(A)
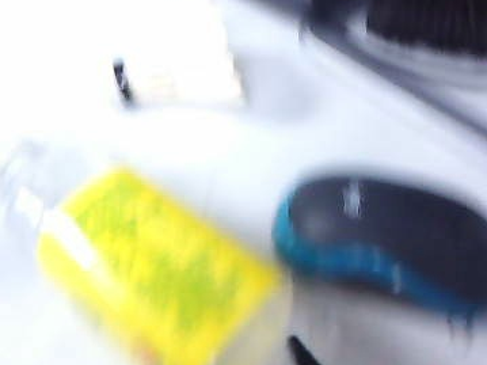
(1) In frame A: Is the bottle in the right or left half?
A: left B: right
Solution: A
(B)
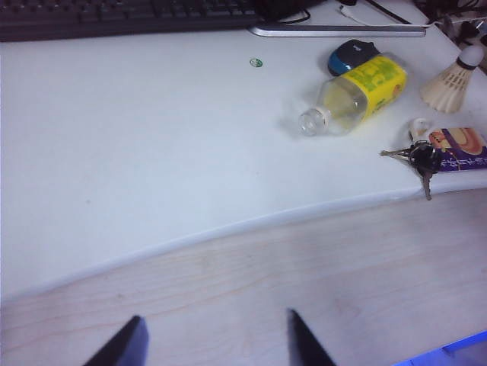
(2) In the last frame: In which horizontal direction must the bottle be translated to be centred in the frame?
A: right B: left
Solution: B
